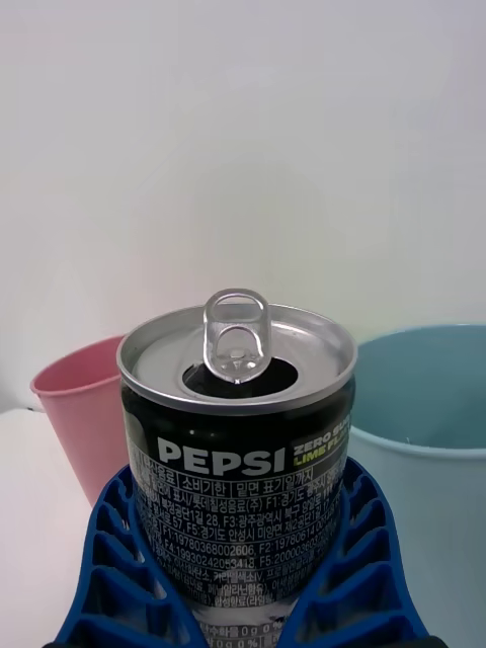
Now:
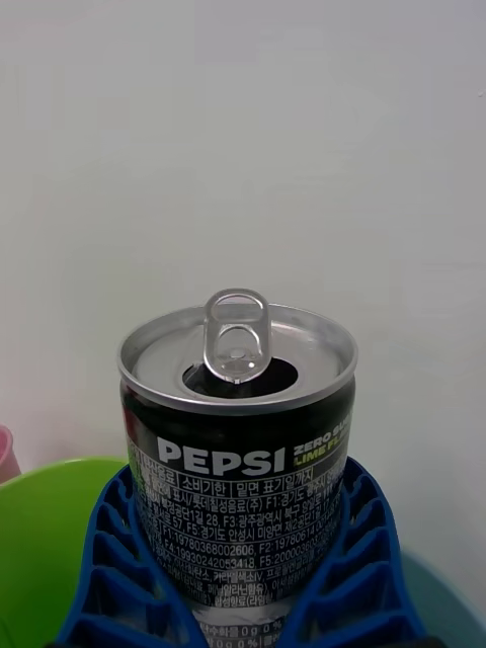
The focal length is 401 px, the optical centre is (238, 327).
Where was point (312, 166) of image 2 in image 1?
[399, 84]
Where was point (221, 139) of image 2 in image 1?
[327, 77]
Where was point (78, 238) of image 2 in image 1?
[216, 175]
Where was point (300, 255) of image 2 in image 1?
[393, 154]
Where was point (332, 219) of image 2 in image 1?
[417, 121]
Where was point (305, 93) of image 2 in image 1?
[390, 30]
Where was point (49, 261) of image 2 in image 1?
[192, 199]
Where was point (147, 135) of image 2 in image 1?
[269, 85]
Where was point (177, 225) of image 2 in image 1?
[295, 149]
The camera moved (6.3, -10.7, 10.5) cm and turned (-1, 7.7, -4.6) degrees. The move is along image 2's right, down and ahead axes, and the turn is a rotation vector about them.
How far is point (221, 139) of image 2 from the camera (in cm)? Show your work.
Same point in image 1: (327, 77)
Lens distortion: small
Without the rotation = (327, 77) rotated by (1, -7.7, 4.6) degrees = (292, 79)
Shift in x = 292 - 221 = 71 px
Pixels from centre = 292 - 238 = 54 px
Depth = (focal length * move right - pixels from centre * move ahead) / shift = (401 * 6.3 - 54 * 10.5) / 71 = (2526.3 - 567) / 71 = 1959.3 / 71 = 27.6 cm
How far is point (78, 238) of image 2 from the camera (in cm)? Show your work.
Same point in image 1: (216, 175)
Lens distortion: small
Without the rotation = (216, 175) rotated by (1, -7.7, 4.6) degrees = (174, 161)
Shift in x = 174 - 78 = 96 px
Pixels from centre = 174 - 238 = -64 px
Depth = (focal length * move right - pixels from centre * move ahead) / shift = (401 * 6.3 - (-64) * 10.5) / 96 = (2526.3 - (-672)) / 96 = 3198.3 / 96 = 33.3 cm
